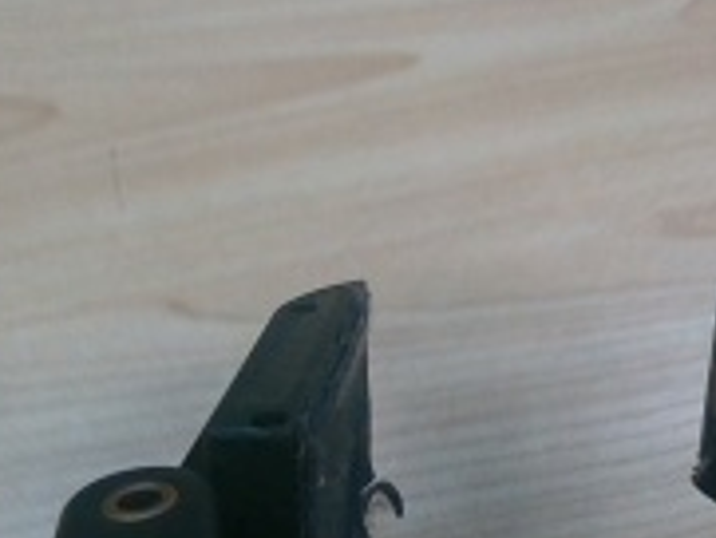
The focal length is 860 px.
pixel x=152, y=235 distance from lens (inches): 6.3
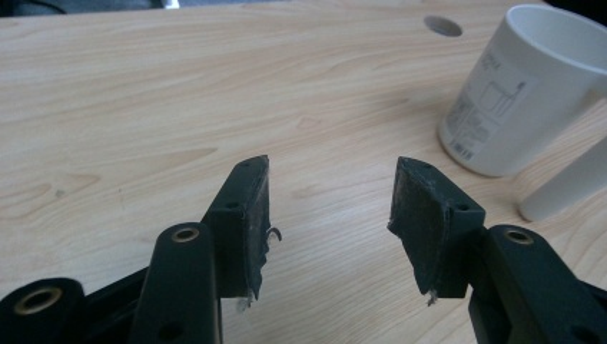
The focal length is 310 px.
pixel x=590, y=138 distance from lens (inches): 11.4
